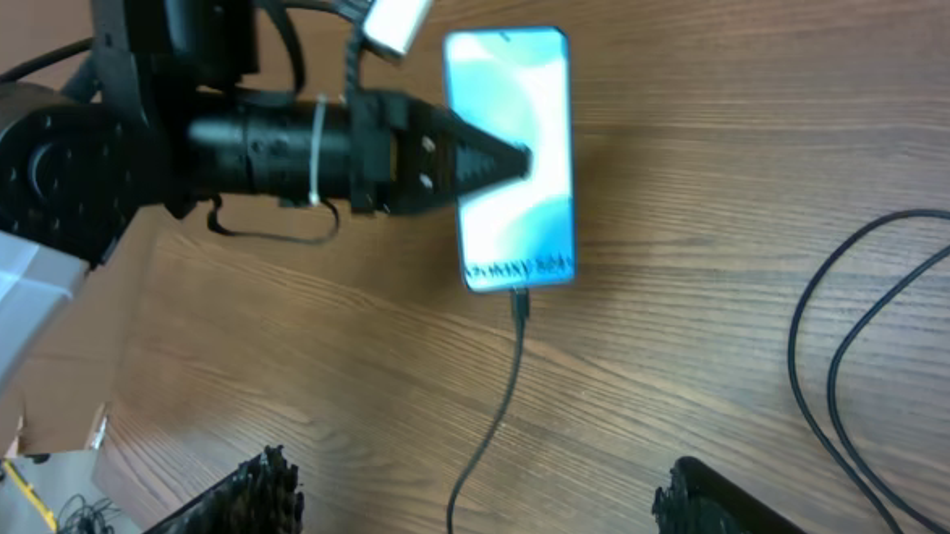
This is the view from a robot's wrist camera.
You're looking through the wrist camera. How would you move to aim straight at the phone at 505,62? [centimetres] Answer in JSON. Use signs: + is right and down.
Answer: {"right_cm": 0.8, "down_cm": -6.5}
how far do I still have to push forward to be even with the phone at 505,62
[centimetres] Answer in JSON.
Answer: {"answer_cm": 26.5}
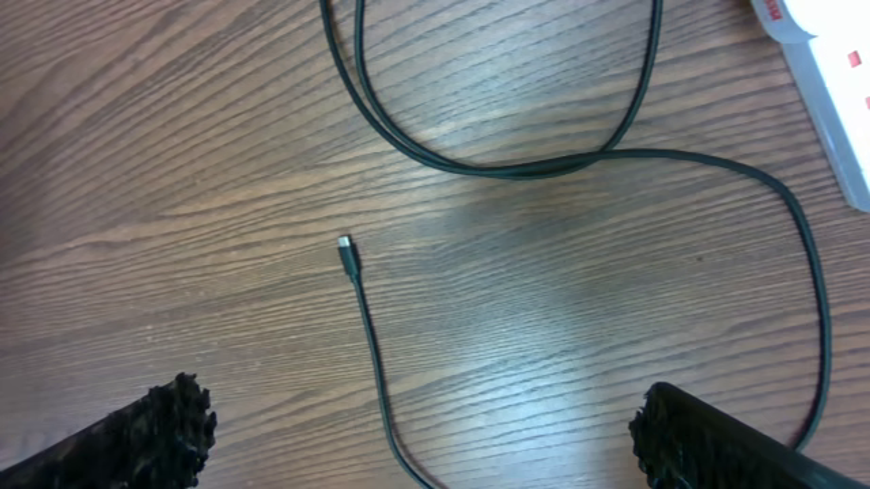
You're looking through the wrist camera. How would you move to aim straight at the white adapter at 820,29? [centimetres] Answer in JSON. Count right and down as positive.
Answer: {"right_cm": 16.1, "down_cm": -7.6}
how far do I still have to push forward to be even with the white adapter at 820,29
[centimetres] Answer in JSON.
Answer: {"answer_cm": 13.1}
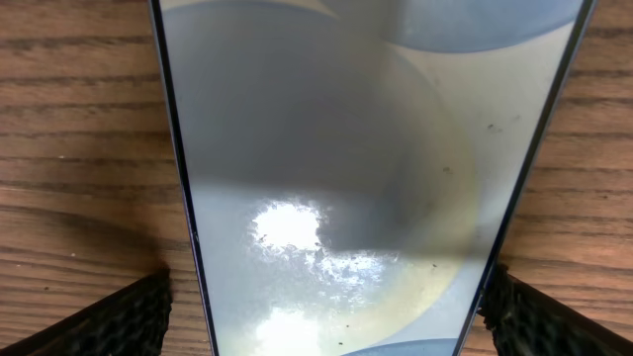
You're looking through the wrist camera. How would you move to aim straight at the phone at 361,108? [centimetres] Answer in JSON. Use signs: + is right and down.
Answer: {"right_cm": 1.0, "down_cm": -5.6}
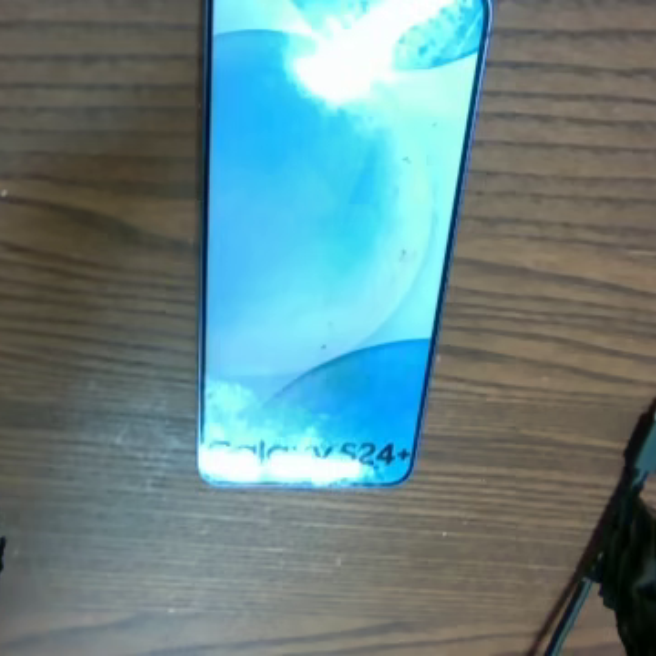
You're looking through the wrist camera. How would you move to aim straight at the phone at 341,81? [centimetres] Answer in JSON. Positive means right and down.
Answer: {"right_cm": 1.6, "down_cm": -6.2}
